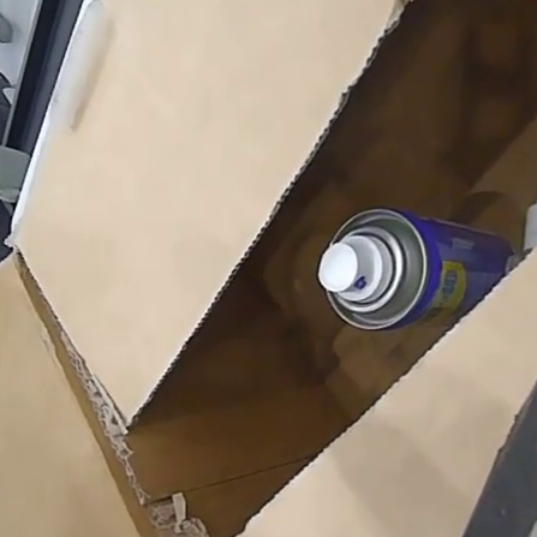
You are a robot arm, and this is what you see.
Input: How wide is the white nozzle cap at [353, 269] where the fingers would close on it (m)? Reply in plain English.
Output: To fit around the white nozzle cap at [353, 269], the fingers should spread 0.024 m.
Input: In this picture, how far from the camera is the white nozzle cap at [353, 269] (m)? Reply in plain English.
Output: The camera's distance to the white nozzle cap at [353, 269] comes out to 0.198 m.
